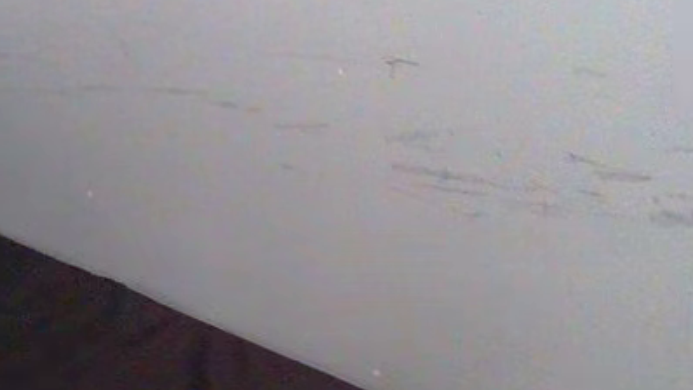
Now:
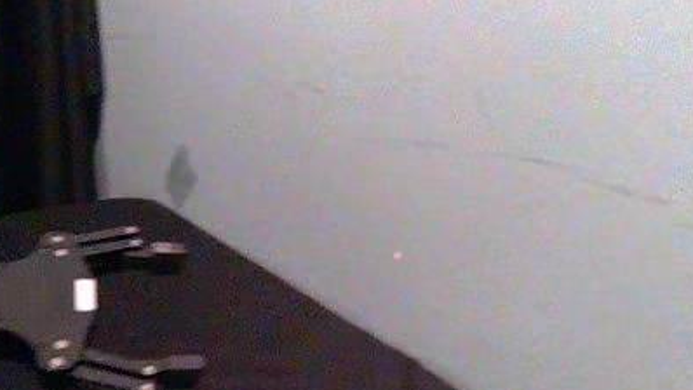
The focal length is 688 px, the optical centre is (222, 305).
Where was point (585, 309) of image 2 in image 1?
[228, 208]
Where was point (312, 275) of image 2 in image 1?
[29, 228]
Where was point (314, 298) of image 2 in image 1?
[34, 248]
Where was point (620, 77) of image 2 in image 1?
[209, 12]
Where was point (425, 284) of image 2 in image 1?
[116, 214]
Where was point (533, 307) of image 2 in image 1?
[194, 215]
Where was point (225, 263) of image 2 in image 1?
out of view
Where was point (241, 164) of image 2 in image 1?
out of view
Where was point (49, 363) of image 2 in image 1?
out of view
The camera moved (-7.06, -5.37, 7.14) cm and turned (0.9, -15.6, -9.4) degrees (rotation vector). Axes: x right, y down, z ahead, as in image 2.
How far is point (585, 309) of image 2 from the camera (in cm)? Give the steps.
Same point in image 1: (228, 208)
Lens distortion: small
With the camera's turn undone = (228, 208) rotated by (-0.9, 15.6, 9.4) degrees = (435, 233)
Shift in x = 435 − 585 = -150 px
Pixels from centre = 435 − 222 = 213 px
Depth = (focal length × move right − pixels from centre × move ahead) ÷ shift = (688 × (-7.06) − 213 × 7.14) ÷ (-150) = (-4857.28 − 1520.82) ÷ (-150) = -6378.1 ÷ (-150) = 42.5 cm
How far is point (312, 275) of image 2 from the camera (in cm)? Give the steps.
Same point in image 1: (29, 228)
Lens distortion: small
With the camera's turn undone = (29, 228) rotated by (-0.9, 15.6, 9.4) degrees = (234, 227)
Shift in x = 234 − 312 = -78 px
Pixels from centre = 234 − 222 = 12 px
Depth = (focal length × move right − pixels from centre × move ahead) ÷ shift = (688 × (-7.06) − 12 × 7.14) ÷ (-78) = (-4857.28 − 85.68) ÷ (-78) = -4942.96 ÷ (-78) = 63.4 cm
